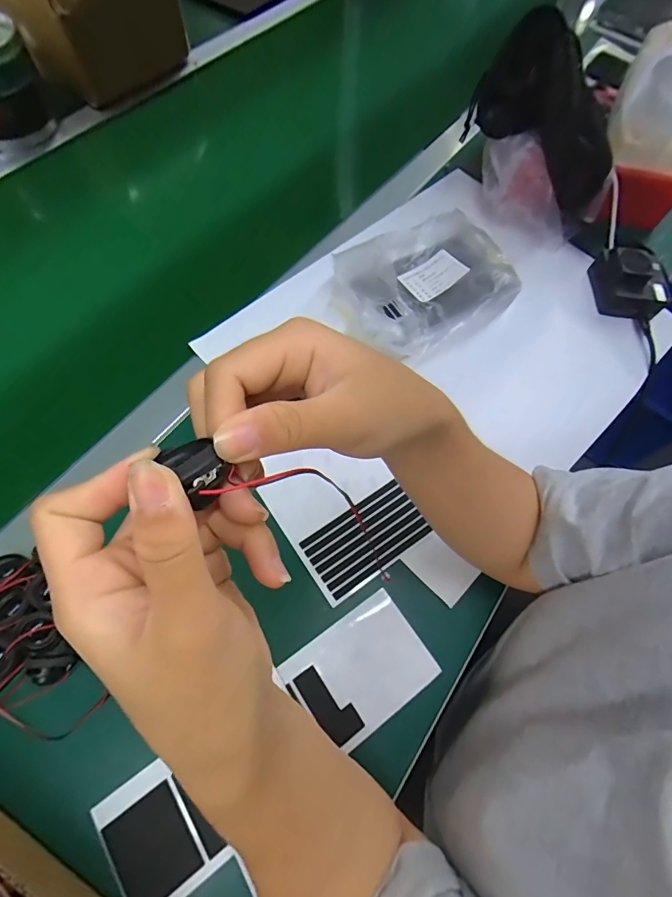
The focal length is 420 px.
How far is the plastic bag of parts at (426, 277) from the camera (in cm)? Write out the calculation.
Opposite edges: (344, 322), (504, 254)
Actual size ≈ 19.6 cm
Size in the image = √((504 − 344)² + (322 − 254)²) = 174 px
Depth = focal length × actual size ÷ size in the image = 420 × 19.6 ÷ 174 = 47.3 cm
